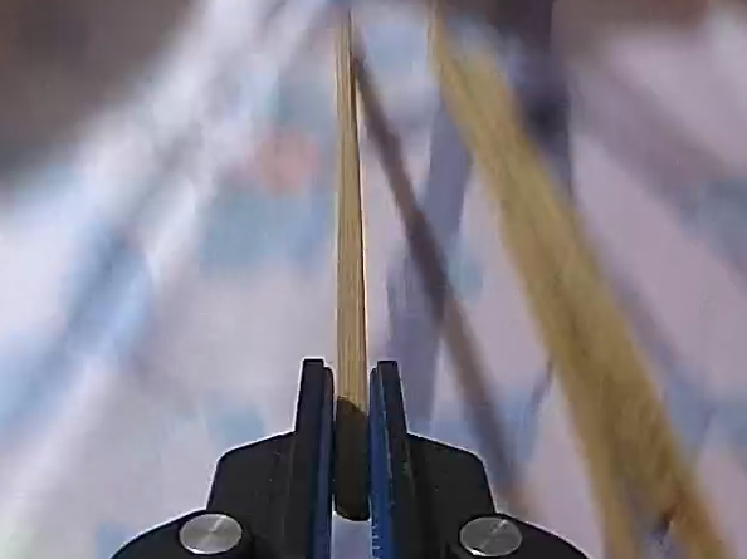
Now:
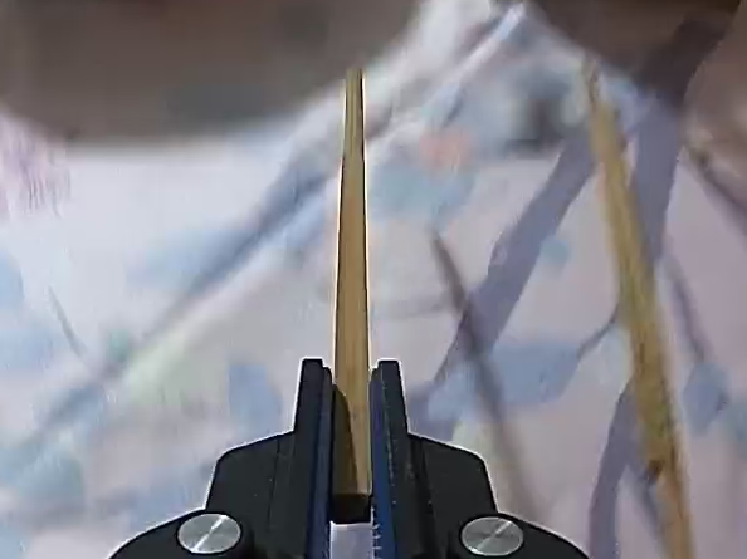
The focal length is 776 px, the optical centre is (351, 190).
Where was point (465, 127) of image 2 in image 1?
[302, 129]
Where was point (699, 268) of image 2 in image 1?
[637, 254]
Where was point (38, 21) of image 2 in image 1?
out of view
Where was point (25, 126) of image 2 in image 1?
out of view
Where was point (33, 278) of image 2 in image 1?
out of view
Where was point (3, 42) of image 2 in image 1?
out of view
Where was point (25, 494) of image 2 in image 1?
out of view
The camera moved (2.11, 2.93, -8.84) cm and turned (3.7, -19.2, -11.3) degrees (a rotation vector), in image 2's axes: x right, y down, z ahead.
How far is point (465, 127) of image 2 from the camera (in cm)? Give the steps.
In image 1: (302, 129)
Lens distortion: small
Corrected for the turn = (302, 129) rotated by (-3.7, 19.2, 11.3) degrees = (574, 196)
Parallax in x = 574 - 465 = 109 px
Pixels from centre = 574 - 351 = 223 px
Depth = (focal length × move right - pixels from centre × move ahead) / parallax = (776 × 2.11 - 223 × (-8.84)) / 109 = (1637.36 - (-1971.32)) / 109 = 3608.68 / 109 = 33.1 cm
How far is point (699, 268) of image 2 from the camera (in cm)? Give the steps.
In image 1: (637, 254)
Lens distortion: too large to triangulate
Depth ≈ 28.5 cm
